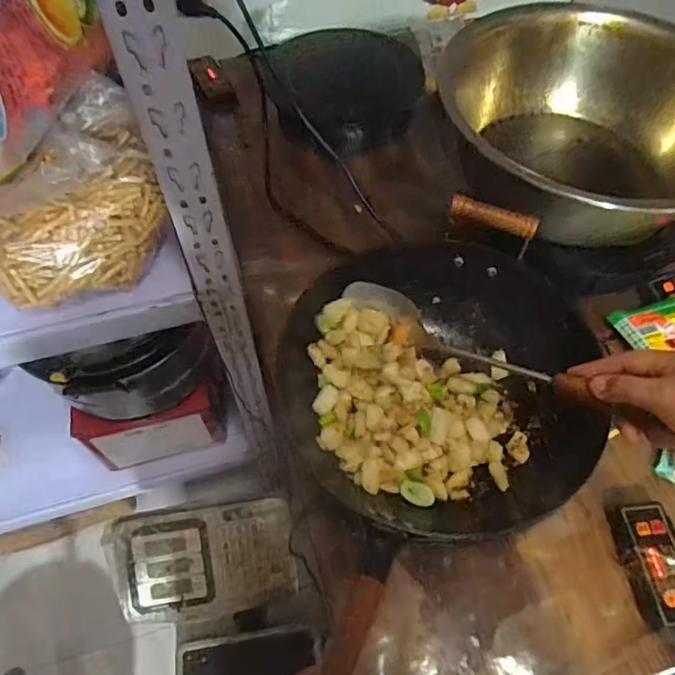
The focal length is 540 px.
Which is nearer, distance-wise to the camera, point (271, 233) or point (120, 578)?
point (120, 578)

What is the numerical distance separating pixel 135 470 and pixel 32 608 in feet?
1.820

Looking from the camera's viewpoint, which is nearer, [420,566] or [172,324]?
[420,566]

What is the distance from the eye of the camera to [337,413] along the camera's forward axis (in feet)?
1.896

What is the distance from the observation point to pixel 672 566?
0.587 meters

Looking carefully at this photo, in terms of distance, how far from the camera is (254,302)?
0.813 m

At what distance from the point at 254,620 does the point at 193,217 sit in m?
1.032

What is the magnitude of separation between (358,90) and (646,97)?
0.471m

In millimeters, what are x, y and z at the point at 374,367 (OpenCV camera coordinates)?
(41, 33, 602)

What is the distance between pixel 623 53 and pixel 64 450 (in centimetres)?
120.3

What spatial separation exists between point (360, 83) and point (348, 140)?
0.104 meters

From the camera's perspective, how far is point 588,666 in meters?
0.560

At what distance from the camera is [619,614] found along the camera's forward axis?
0.584 metres

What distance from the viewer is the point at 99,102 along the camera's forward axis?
613 mm

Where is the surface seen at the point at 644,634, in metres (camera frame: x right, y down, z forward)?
(0.324, 0.314, 0.575)

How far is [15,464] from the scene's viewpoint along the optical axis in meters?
1.094

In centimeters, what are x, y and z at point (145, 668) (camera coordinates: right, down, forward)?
(-42.5, 73.3, 120.4)

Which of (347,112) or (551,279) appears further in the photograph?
(347,112)

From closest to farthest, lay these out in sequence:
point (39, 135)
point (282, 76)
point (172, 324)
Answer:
point (39, 135)
point (172, 324)
point (282, 76)

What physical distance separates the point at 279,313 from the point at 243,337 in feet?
0.266

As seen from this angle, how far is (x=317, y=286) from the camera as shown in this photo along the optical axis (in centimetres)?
76.3

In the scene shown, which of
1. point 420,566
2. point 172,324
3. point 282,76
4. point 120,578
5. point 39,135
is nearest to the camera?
point 39,135

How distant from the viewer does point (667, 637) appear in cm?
56.5
